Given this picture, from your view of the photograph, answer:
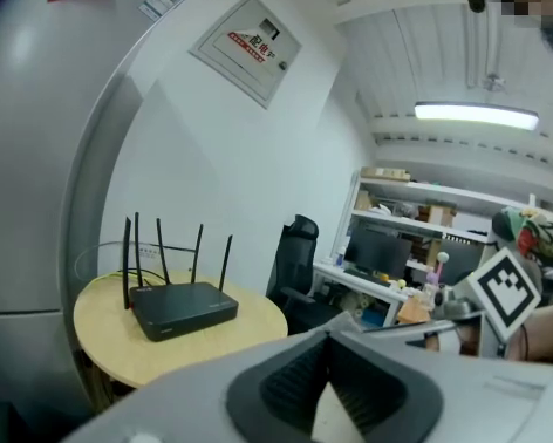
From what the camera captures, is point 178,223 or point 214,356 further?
point 178,223

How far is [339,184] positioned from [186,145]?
5.228 ft

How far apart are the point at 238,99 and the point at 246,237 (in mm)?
687

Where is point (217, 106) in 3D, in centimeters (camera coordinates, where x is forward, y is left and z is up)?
(73.9, 27.7, 51.0)

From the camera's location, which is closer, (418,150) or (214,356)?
(214,356)

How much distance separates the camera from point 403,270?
3.983 ft

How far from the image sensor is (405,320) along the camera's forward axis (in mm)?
561

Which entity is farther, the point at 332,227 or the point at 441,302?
the point at 332,227

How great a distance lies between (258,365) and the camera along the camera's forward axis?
62mm

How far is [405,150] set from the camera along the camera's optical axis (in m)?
2.154

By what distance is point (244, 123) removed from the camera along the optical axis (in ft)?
2.745

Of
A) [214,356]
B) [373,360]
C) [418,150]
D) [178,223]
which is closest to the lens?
[373,360]

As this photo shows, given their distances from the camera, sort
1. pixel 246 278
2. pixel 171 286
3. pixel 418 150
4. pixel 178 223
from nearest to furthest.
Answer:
pixel 171 286 → pixel 178 223 → pixel 246 278 → pixel 418 150

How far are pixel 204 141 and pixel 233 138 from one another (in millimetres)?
140

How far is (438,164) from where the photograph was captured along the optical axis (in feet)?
5.832

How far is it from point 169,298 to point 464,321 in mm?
531

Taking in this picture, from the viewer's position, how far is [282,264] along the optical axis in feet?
4.089

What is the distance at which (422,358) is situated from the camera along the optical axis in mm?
46

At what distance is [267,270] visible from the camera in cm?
109.1

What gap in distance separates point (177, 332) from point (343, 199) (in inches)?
80.12

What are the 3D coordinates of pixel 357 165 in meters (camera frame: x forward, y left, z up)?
(2.111, -1.024, 0.754)

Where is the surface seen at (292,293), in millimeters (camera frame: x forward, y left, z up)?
(936, -79, -403)

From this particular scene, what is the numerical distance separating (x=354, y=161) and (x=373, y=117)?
881 millimetres
